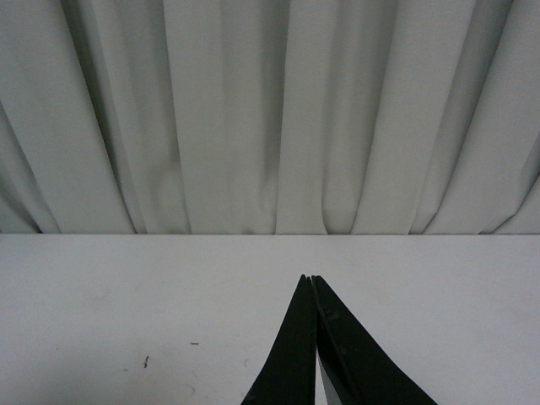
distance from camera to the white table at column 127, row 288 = 475 millimetres
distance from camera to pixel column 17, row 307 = 448 millimetres
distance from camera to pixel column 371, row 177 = 490 millimetres
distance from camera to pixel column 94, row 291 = 471 millimetres
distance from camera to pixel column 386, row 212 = 533 millimetres
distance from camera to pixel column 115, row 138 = 484 millimetres
